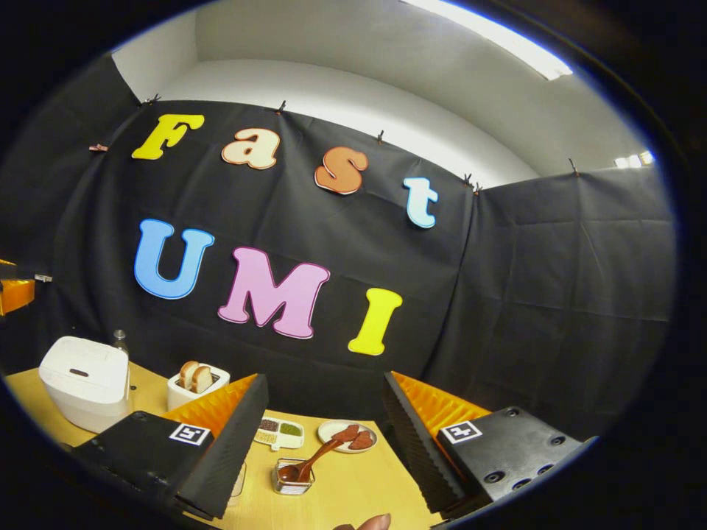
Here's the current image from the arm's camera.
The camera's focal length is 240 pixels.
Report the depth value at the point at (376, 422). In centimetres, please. about 88.7cm
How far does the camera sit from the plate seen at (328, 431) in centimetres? about 59.1cm
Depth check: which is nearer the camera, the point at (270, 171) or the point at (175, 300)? the point at (175, 300)
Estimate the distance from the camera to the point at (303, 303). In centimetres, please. about 84.3cm
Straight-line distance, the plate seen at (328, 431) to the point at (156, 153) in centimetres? about 140.5cm
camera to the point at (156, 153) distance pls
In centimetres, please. about 61.8cm
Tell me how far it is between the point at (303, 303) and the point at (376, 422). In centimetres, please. about 75.9cm
